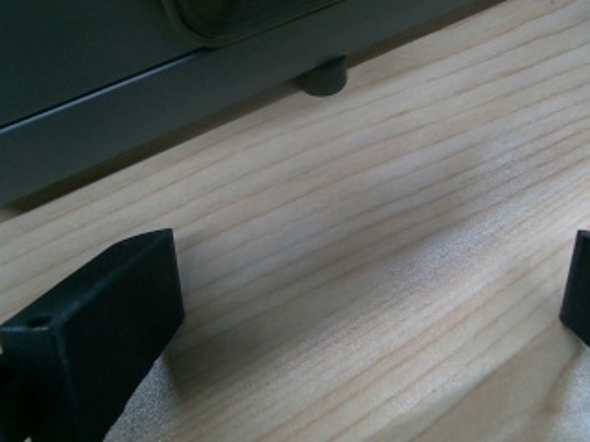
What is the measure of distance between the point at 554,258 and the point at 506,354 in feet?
0.126

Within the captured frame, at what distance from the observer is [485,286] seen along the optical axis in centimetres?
12.7

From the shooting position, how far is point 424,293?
5.05 inches

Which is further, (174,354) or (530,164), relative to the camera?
(530,164)

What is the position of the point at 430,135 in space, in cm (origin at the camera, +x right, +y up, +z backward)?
(5.4, 3.4, -15.5)

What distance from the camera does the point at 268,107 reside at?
0.167 metres

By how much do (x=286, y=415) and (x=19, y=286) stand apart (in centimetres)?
9.7

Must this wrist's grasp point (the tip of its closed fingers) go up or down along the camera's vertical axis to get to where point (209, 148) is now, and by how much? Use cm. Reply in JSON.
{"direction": "up", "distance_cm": 3.6}

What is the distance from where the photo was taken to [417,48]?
0.177m

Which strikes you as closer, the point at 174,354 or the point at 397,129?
the point at 174,354

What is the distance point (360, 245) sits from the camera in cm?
13.7

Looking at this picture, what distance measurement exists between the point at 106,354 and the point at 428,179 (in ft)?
0.385

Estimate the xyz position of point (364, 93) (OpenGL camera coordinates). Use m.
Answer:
(0.029, 0.054, -0.167)

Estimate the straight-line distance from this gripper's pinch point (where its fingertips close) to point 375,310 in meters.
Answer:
0.027

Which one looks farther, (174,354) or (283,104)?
(283,104)

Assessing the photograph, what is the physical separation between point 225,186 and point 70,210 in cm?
5.5

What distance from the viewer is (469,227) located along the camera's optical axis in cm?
13.6

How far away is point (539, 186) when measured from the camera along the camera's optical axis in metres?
0.141

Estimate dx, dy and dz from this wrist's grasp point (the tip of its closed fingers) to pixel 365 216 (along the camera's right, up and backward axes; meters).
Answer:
(0.006, 0.009, -0.029)

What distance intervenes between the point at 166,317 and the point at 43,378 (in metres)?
0.030

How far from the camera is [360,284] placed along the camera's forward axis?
131 mm

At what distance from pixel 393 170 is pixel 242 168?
57 millimetres

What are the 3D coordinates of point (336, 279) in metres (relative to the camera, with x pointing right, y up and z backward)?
(0.014, -0.019, -0.133)

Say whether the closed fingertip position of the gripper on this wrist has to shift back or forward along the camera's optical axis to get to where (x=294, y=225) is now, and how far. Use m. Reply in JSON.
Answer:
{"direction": "forward", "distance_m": 0.030}

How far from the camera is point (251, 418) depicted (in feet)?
0.383
